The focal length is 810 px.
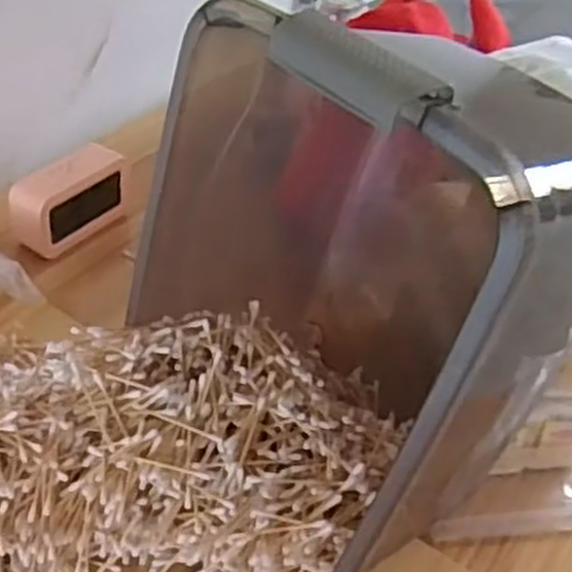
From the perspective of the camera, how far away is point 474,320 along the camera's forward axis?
380mm

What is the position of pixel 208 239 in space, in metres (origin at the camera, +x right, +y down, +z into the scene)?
(-0.059, -0.034, 0.606)

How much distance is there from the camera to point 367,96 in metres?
0.400

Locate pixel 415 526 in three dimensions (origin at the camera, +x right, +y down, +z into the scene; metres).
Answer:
(0.097, 0.184, 0.620)

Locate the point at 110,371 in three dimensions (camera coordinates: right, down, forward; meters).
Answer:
(-0.126, 0.062, 0.569)

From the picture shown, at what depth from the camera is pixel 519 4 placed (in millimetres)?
1002

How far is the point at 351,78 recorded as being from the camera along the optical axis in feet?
1.346

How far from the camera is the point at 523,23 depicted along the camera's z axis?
3.295 ft

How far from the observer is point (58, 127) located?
1.066 metres

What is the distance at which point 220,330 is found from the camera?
24.04 inches

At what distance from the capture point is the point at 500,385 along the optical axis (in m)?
0.594

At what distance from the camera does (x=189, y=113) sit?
51.7cm
